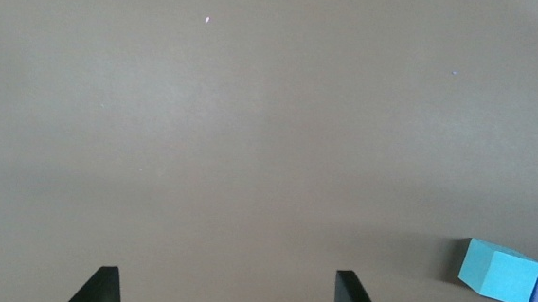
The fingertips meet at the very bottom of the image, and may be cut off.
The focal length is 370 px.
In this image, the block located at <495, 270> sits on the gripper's right.
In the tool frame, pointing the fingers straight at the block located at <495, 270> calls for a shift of 31.4 cm to the right and 11.2 cm down.
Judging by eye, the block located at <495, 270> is 45.3 cm from the camera.
